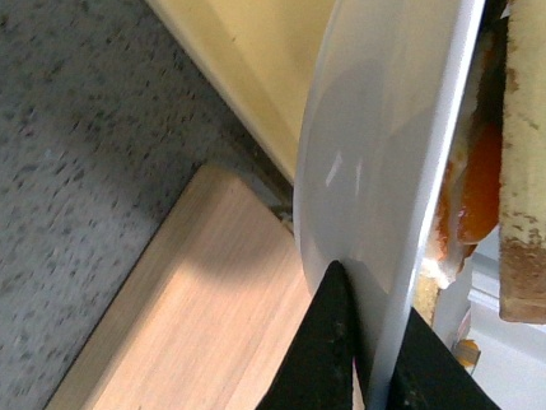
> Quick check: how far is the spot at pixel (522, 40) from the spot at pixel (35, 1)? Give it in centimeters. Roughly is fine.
11cm
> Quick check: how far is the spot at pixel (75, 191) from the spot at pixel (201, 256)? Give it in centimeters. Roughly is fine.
5cm
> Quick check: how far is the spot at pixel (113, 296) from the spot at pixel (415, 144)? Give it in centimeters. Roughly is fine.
13cm
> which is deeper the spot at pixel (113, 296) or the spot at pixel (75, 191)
the spot at pixel (113, 296)
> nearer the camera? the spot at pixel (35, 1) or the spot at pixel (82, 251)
the spot at pixel (35, 1)
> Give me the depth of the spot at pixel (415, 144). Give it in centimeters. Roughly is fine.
7cm
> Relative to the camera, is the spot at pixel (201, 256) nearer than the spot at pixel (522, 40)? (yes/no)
no
